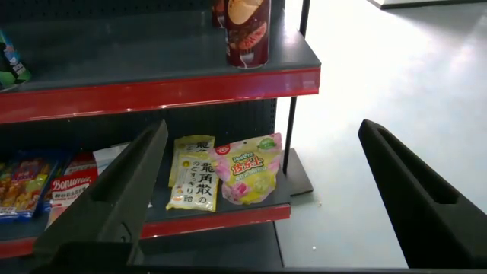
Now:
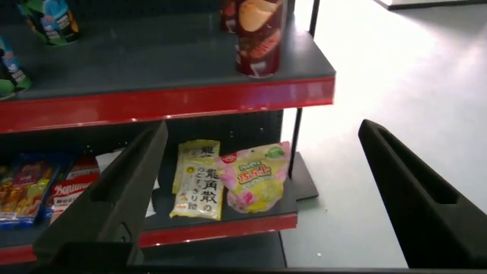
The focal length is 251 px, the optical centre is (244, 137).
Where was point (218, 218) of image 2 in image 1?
[213, 210]
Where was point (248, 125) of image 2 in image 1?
[242, 120]
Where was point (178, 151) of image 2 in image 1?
[174, 146]
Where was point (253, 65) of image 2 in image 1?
[241, 57]
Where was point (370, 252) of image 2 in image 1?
[364, 245]
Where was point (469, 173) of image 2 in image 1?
[461, 168]
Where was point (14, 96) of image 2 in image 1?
[14, 88]
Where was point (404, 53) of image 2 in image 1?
[398, 51]
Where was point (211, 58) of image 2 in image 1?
[203, 52]
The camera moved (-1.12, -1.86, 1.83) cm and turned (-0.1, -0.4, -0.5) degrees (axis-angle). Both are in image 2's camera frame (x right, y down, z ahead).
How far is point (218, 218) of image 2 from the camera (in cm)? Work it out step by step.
Same point in image 1: (213, 210)
Lens distortion: small
Corrected for the turn = (213, 210) rotated by (0.1, 0.4, 0.5) degrees = (214, 209)
Parallax in y = 209 - 218 = -9 px, too small to triangulate
Depth: about 64.7 cm
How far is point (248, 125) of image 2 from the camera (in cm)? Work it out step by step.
Same point in image 1: (242, 120)
Lens distortion: small
Corrected for the turn = (242, 120) rotated by (0.1, 0.4, 0.5) degrees = (244, 120)
Parallax in y = 120 - 125 = -5 px, too small to triangulate
Depth: about 82.6 cm
